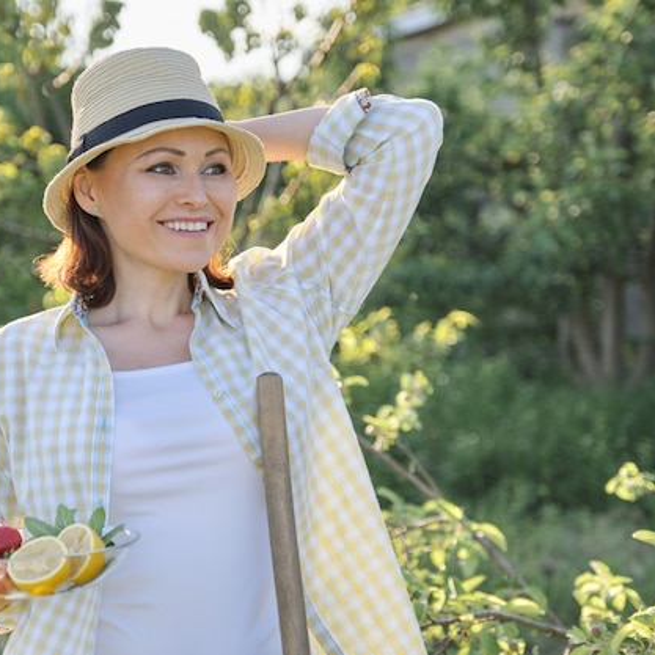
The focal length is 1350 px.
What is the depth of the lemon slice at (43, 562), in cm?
167.0
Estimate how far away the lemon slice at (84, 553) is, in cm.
169.0
